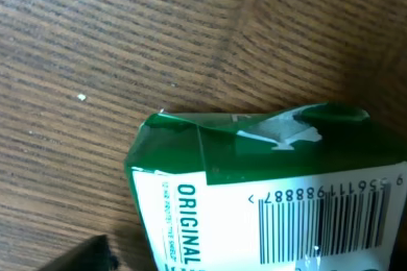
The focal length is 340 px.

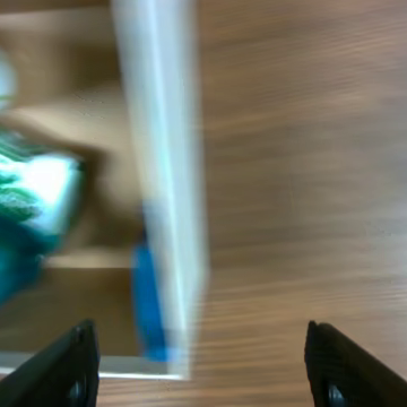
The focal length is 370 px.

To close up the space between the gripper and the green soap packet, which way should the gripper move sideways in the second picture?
left
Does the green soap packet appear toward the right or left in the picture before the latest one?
right
